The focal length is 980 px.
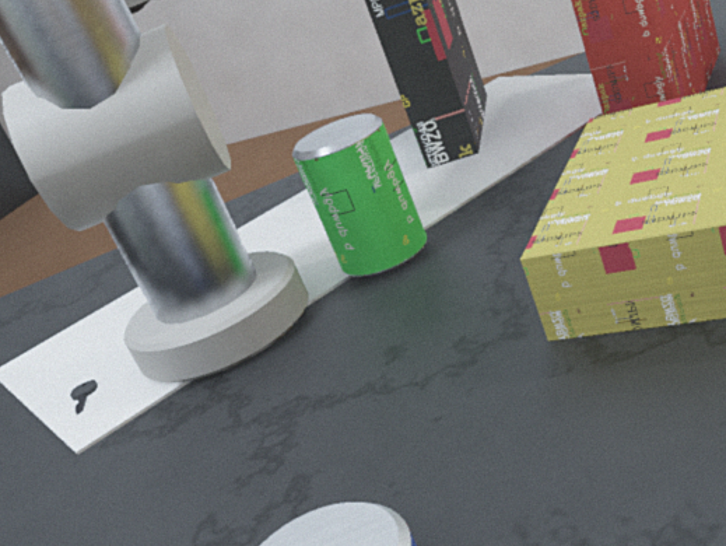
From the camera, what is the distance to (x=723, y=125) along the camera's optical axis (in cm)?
62.9

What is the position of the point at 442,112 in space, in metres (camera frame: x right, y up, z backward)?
(0.076, 0.151, -0.932)

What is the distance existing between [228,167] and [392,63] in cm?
26.2

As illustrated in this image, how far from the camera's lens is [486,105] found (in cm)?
108.2

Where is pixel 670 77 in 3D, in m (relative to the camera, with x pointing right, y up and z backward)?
(0.243, 0.154, -0.768)

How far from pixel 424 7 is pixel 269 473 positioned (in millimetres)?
489

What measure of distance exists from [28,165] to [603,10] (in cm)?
43.7

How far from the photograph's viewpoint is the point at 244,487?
1.877ft

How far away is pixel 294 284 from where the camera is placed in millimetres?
751

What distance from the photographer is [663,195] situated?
0.569 meters

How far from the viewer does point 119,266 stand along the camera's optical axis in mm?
1063

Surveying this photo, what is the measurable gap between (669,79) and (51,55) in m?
0.453

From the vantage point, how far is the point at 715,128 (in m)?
0.630

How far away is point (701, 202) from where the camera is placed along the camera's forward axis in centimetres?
54.2

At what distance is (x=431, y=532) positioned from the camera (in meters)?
0.469

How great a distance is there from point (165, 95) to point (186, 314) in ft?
0.532

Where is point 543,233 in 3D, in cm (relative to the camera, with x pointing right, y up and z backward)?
(10.8, 2.4, -58.5)
